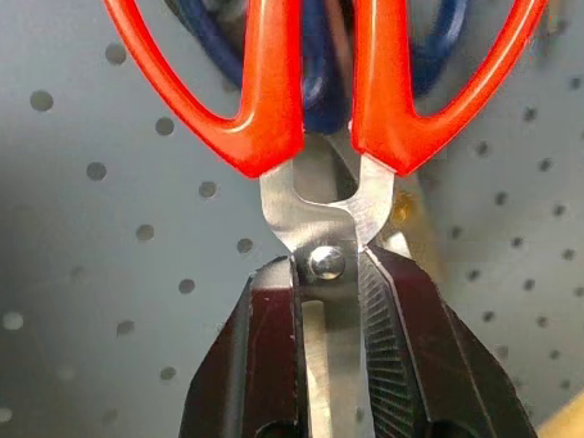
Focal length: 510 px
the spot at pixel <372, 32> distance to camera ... 0.081 m
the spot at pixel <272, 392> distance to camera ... 0.063 m
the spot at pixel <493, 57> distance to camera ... 0.094 m
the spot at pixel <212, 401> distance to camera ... 0.065 m
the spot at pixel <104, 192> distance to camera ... 0.151 m
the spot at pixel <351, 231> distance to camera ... 0.095 m
